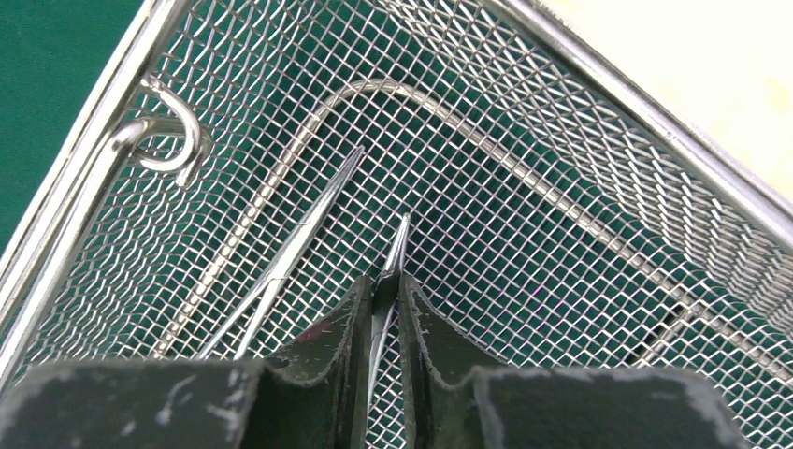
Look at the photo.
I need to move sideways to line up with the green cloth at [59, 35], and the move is 12 centimetres left.
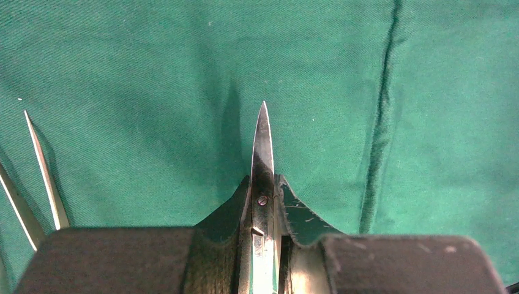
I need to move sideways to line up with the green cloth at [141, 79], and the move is 5 centimetres left.
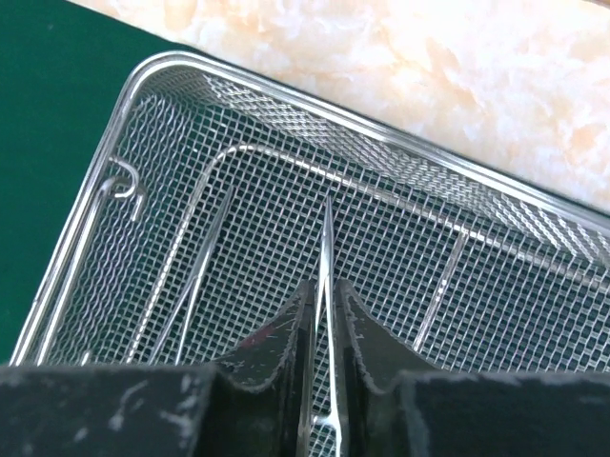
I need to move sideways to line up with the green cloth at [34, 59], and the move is 19 centimetres left.
